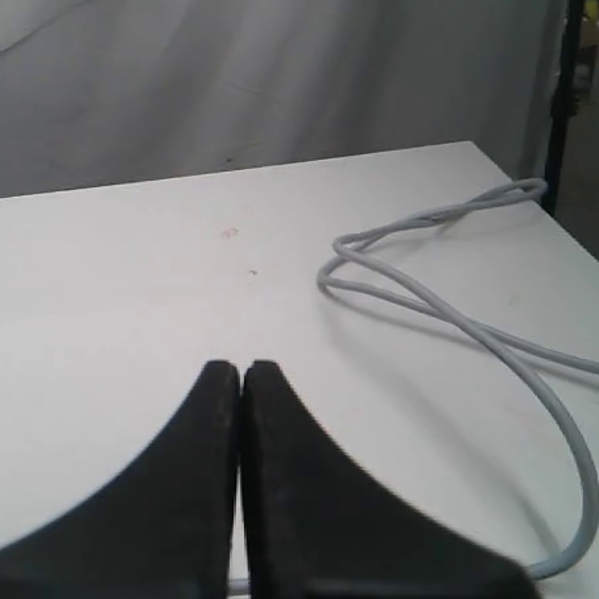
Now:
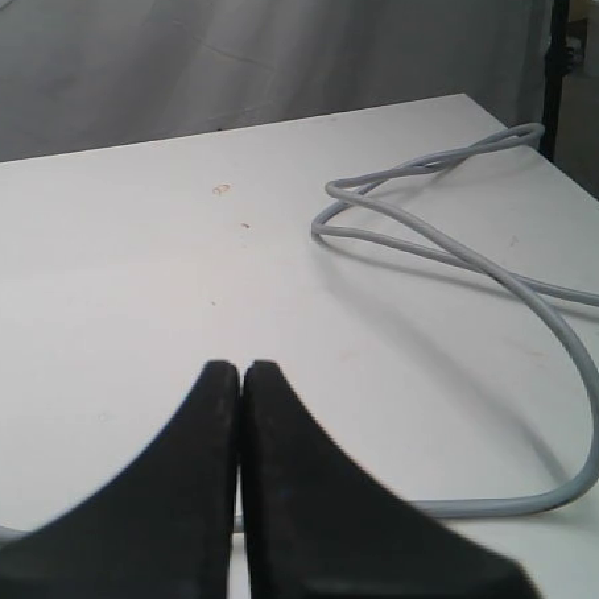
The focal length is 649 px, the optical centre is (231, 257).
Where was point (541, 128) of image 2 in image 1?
[544, 185]
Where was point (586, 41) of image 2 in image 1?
[594, 69]
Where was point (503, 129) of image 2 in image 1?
[507, 182]
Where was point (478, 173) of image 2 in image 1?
[481, 226]
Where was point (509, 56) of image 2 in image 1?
[517, 96]
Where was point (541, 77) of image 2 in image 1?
[548, 117]
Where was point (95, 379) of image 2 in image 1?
[104, 429]
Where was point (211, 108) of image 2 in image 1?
[222, 140]
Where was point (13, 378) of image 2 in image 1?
[25, 424]
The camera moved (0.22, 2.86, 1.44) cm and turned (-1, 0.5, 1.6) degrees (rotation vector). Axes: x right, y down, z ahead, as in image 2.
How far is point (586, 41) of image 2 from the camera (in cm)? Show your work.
Same point in image 1: (594, 69)
Lens distortion: small
With the camera's turn undone = (594, 69) rotated by (1, -0.5, -1.6) degrees = (583, 48)
Shift in y = 48 − 41 = 7 px, too small to triangulate
Estimated depth ≈ 240.4 cm
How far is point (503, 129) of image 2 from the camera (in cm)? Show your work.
Same point in image 1: (507, 182)
Lens distortion: small
With the camera's turn undone = (507, 182) rotated by (1, -0.5, -1.6) degrees = (499, 163)
Shift in y = 163 − 129 = 34 px
Pixels from centre = 163 − 257 = -94 px
Depth = (focal length × move down − pixels from centre × move ahead) ÷ shift = (649 × 2.86 − (-94) × 1.44) ÷ 34 = (1856.14 − (-135.36)) ÷ 34 = 1991.5 ÷ 34 = 58.6 cm
